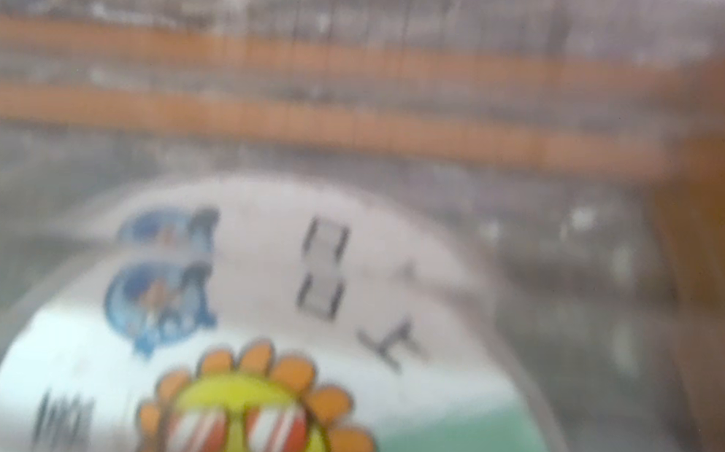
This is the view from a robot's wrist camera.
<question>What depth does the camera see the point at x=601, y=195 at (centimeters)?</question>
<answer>20.9 centimeters</answer>
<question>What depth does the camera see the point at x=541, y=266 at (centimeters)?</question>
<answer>19.8 centimeters</answer>
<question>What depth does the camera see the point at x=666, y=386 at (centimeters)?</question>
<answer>19.2 centimeters</answer>
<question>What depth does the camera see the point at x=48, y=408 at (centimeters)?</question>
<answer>7.8 centimeters</answer>
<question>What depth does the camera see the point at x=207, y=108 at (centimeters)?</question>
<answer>19.4 centimeters</answer>
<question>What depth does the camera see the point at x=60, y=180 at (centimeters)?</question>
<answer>17.4 centimeters</answer>
